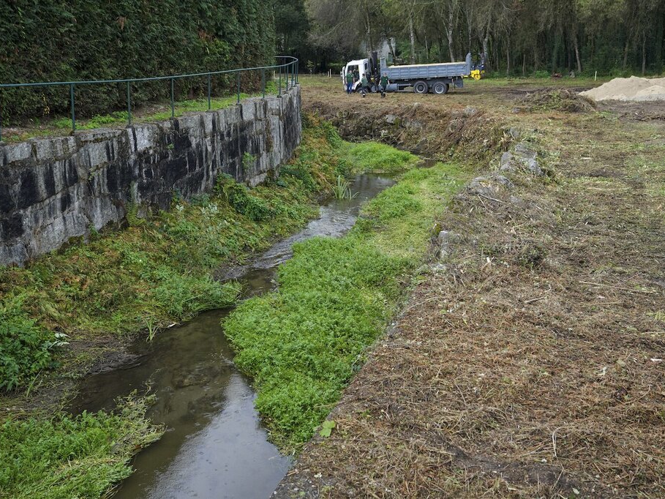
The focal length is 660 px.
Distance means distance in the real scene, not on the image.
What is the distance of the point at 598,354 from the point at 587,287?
1.92 meters

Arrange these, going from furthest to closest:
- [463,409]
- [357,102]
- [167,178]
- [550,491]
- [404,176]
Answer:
[357,102]
[404,176]
[167,178]
[463,409]
[550,491]

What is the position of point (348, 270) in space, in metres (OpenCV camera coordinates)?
(0.28, 0.36, 11.43)

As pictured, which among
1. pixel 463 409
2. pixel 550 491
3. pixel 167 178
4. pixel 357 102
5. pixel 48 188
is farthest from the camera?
pixel 357 102

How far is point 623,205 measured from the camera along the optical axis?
40.3 feet

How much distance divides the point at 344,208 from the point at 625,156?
722 centimetres

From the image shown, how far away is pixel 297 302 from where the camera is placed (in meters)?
10.1

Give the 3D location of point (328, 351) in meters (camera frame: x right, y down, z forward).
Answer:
(-0.06, 1.32, 8.57)

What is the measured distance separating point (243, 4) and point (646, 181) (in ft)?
36.8

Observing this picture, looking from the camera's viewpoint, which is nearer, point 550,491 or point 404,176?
point 550,491

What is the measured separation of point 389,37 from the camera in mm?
50827

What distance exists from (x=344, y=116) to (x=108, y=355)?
2132 cm

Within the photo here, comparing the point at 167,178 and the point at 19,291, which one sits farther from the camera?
the point at 167,178

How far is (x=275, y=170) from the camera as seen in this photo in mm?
17675

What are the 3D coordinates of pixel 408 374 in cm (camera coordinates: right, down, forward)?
(77, 126, 669)

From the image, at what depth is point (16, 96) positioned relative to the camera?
9.97m

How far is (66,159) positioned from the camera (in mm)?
9839

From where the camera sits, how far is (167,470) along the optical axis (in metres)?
6.72

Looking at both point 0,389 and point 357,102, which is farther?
point 357,102

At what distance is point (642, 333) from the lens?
7.23 metres

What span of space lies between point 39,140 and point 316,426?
5.69m

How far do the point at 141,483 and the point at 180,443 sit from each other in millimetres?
694

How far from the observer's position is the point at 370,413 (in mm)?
6166
